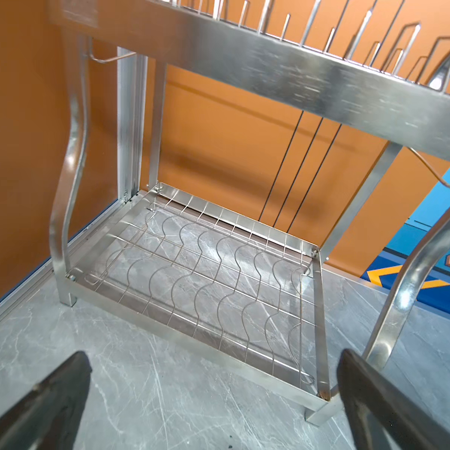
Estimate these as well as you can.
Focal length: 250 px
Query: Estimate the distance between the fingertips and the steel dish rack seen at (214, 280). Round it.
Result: 38 cm.
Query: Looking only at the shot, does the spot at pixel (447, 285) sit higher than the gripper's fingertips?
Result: Yes.
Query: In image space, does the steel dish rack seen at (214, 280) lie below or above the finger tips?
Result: Above.
